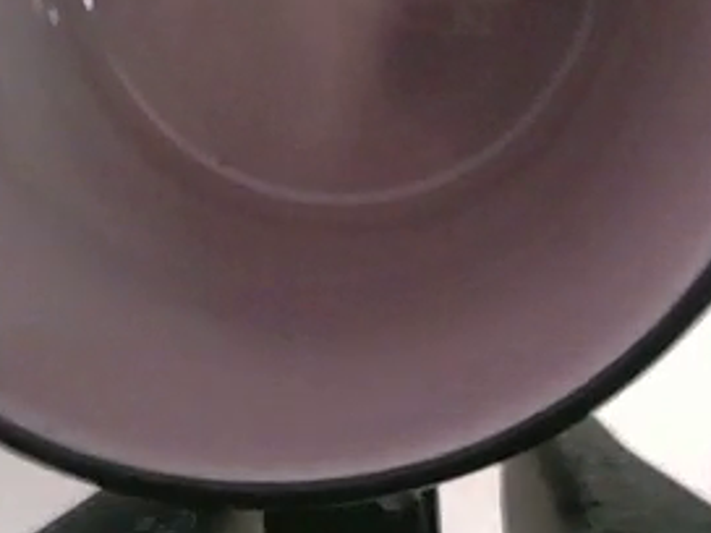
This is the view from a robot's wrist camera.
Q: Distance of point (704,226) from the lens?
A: About 8.4 cm.
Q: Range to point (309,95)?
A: About 15.8 cm.
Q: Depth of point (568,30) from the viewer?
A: About 15.4 cm.
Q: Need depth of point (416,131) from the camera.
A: About 16.0 cm.
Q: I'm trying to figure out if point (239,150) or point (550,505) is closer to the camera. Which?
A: Point (550,505).
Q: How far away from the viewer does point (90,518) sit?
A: About 9.3 cm.
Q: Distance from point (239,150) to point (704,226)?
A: About 8.5 cm.
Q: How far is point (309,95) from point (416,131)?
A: About 1.6 cm.
